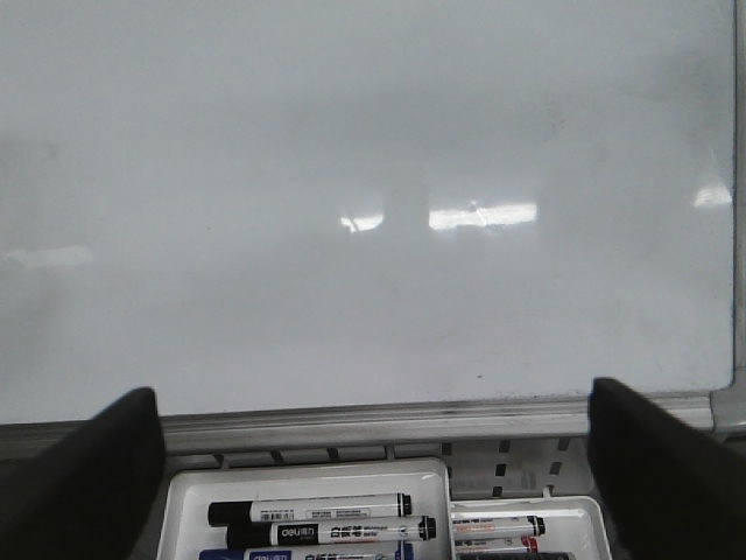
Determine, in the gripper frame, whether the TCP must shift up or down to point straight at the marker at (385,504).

down

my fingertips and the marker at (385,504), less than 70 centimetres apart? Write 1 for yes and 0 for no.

1

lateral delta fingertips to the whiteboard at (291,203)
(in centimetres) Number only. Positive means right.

-3.8

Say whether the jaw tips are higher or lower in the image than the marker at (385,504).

higher

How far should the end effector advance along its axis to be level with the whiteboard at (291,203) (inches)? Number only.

6.4

